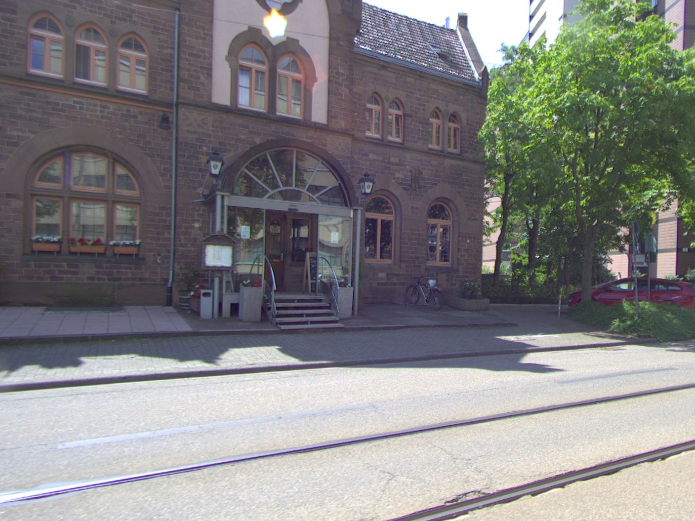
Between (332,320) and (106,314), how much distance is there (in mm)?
4870

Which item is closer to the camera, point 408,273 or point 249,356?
point 249,356

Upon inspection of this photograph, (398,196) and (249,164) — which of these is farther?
(398,196)

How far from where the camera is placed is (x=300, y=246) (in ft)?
50.0

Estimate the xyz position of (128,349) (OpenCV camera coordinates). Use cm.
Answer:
(-371, 146, 864)

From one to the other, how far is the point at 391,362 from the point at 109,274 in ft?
27.1

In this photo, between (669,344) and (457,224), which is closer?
(669,344)

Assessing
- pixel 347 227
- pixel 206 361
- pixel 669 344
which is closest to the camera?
pixel 206 361

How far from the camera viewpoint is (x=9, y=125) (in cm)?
1225

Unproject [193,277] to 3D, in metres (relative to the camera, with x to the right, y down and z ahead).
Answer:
(-4.09, 0.44, 13.48)

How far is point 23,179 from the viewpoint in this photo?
12.5 metres

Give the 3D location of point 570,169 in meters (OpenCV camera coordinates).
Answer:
(7.35, -2.88, 15.51)

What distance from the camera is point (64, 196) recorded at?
1292 centimetres

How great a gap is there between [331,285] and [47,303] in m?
6.83

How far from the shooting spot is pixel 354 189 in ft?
52.7

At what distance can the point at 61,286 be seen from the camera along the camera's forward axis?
12.6 meters

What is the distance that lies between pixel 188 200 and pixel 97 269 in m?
2.78

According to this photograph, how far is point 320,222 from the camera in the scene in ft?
49.7

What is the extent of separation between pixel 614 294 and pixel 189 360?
1552cm

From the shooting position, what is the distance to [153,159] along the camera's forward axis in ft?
44.4

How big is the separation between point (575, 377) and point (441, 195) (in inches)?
448

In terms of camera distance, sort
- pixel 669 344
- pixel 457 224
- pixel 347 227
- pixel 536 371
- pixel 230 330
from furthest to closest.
pixel 457 224 → pixel 347 227 → pixel 669 344 → pixel 230 330 → pixel 536 371

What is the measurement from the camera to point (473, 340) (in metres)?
10.7
